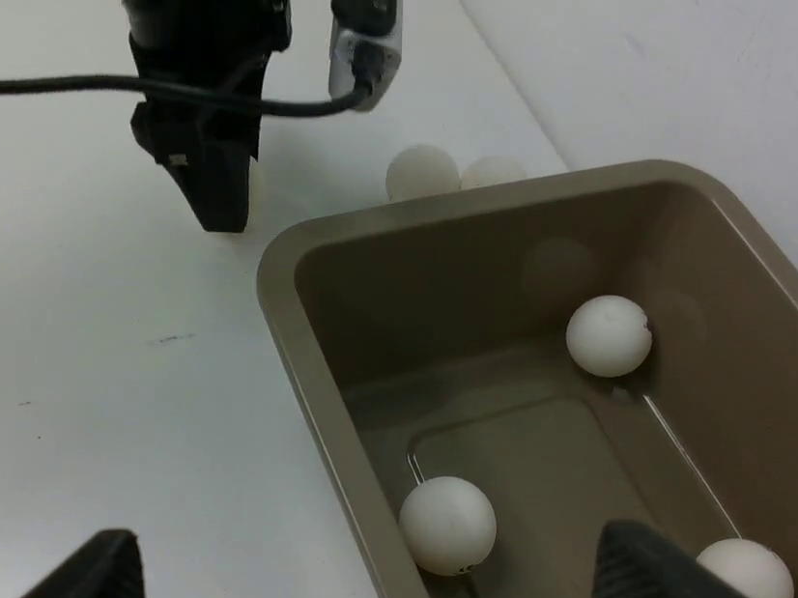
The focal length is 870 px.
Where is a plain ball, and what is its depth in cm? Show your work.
Location: (446, 518)
Edge pixels: (427, 480), (471, 568)
Apparent size = sqrt((471 - 427)**2 + (568 - 480)**2) = 98 px
True size ~ 3.9 cm
Distance from the camera = focal length * true size / apparent size = 870 * 3.9 / 98 = 34.6 cm
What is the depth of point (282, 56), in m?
0.55
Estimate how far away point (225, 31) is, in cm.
33.3
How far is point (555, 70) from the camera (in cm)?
53.0
